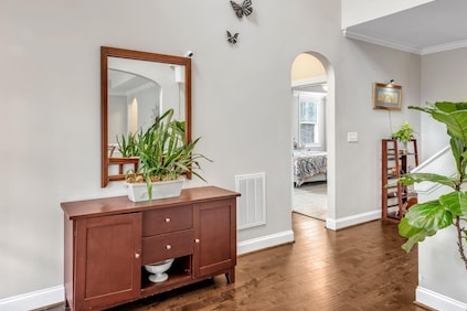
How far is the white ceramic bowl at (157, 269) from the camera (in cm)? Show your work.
Endpoints: (144, 267), (174, 260)
True size ≈ 23.4 cm
Size in the image = sqrt((174 - 144)^2 + (267 - 260)^2) = 31 px
Focal length ≈ 330 px
Distance from the camera = focal length * true size / size in the image = 330 * 23.4 / 31 = 249.1 cm
